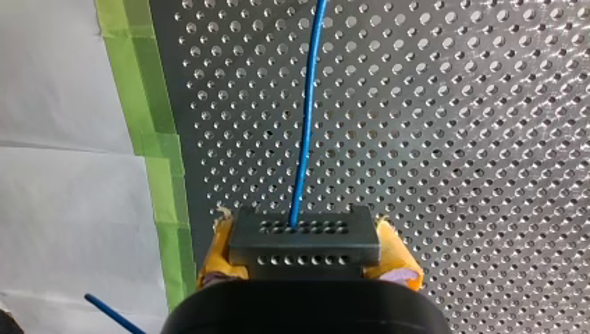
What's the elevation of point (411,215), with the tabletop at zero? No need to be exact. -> 0 cm.
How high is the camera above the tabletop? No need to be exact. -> 38 cm.
